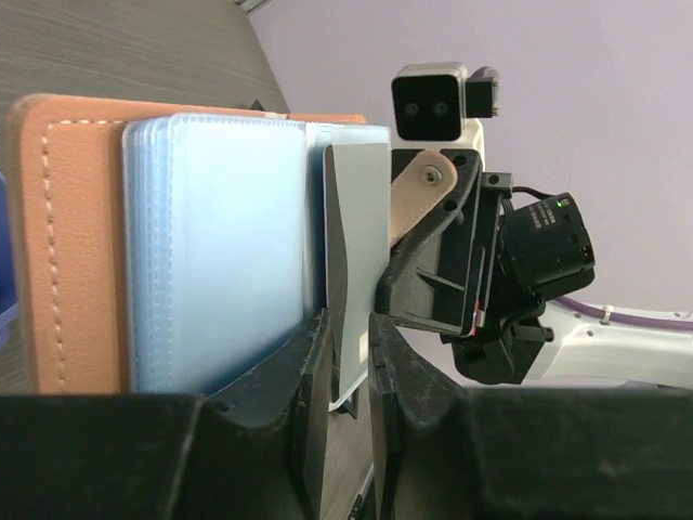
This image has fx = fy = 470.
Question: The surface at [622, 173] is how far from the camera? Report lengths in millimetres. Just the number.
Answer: 704

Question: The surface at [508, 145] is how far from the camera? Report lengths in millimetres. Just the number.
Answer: 744

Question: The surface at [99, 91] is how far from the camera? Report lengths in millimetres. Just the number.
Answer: 411

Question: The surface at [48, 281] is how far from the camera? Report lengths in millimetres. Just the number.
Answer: 81

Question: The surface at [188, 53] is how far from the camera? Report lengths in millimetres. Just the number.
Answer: 577

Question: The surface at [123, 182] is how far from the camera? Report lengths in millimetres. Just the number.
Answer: 86

